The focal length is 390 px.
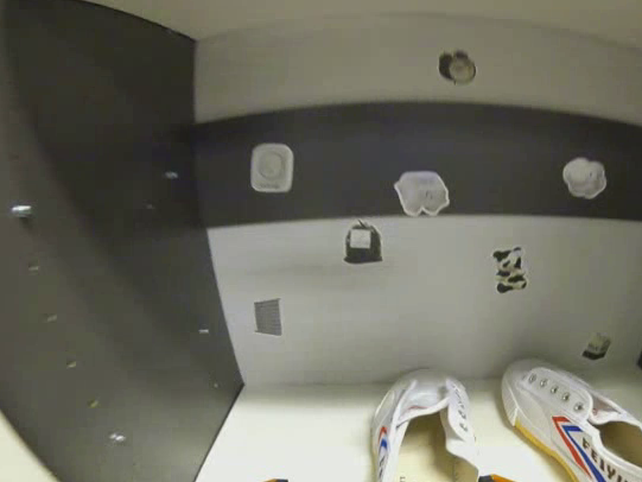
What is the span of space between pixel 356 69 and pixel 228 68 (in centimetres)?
11.8

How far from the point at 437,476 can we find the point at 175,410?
0.729 ft

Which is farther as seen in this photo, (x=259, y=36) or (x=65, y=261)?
(x=259, y=36)

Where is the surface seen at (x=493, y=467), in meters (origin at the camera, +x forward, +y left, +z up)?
(0.235, -0.138, -0.208)

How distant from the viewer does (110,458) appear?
0.172 meters

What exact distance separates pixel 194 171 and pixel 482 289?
306mm

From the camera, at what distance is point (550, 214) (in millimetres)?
311

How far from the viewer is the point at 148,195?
0.270 m

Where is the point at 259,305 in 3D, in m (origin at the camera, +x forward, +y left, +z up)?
(0.382, 0.065, -0.073)

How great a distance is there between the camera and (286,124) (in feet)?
1.078

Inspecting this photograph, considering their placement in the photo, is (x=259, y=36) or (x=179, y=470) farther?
(x=259, y=36)

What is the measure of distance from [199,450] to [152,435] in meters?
0.080

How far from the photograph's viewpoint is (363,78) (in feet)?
1.010

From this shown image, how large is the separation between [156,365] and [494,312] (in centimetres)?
31.8

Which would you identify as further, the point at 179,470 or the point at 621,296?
the point at 621,296

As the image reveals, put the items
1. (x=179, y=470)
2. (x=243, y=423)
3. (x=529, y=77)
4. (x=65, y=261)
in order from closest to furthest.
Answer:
1. (x=65, y=261)
2. (x=179, y=470)
3. (x=529, y=77)
4. (x=243, y=423)

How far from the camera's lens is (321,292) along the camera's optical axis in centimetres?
36.9

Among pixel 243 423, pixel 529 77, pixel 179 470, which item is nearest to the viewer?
pixel 179 470

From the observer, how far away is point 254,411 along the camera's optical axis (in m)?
0.358

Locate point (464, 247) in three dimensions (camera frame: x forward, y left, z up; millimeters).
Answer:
(335, -132, -4)

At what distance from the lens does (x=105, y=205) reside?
0.711 ft

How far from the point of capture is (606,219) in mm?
299

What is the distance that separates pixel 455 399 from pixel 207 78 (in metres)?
0.388
